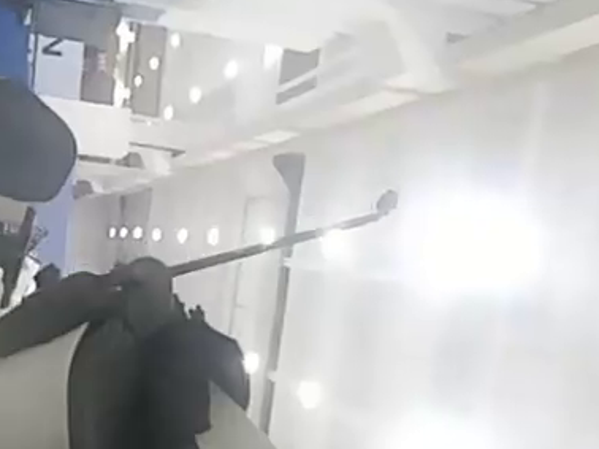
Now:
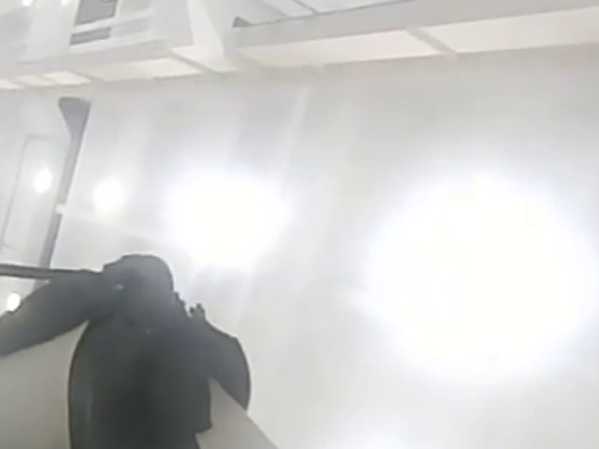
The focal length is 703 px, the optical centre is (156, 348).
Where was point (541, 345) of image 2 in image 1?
out of view
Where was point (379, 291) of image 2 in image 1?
out of view
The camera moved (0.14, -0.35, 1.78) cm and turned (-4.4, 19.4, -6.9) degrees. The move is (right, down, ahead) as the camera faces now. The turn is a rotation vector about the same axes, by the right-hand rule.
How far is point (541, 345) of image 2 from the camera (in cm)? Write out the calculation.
Same point in image 1: out of view, so can't triangulate
Estimated depth ~ 229.3 cm
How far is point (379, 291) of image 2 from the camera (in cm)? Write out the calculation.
Same point in image 1: out of view, so can't triangulate
Estimated depth ~ 284.2 cm
